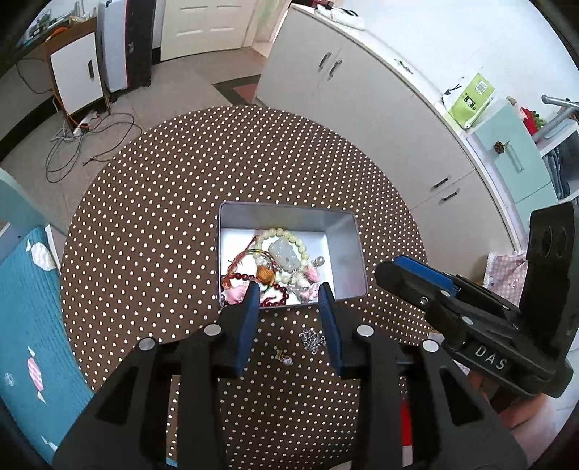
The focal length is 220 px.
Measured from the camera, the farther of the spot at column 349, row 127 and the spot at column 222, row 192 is the spot at column 349, row 127.
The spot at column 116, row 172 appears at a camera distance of 256 mm.
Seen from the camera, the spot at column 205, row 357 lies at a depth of 65 mm.
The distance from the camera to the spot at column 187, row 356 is 65 mm.
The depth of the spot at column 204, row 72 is 1366 mm.
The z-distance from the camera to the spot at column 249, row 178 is 330 mm.
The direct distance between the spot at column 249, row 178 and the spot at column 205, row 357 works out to 296 mm.
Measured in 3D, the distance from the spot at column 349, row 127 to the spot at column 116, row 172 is 1102 mm.
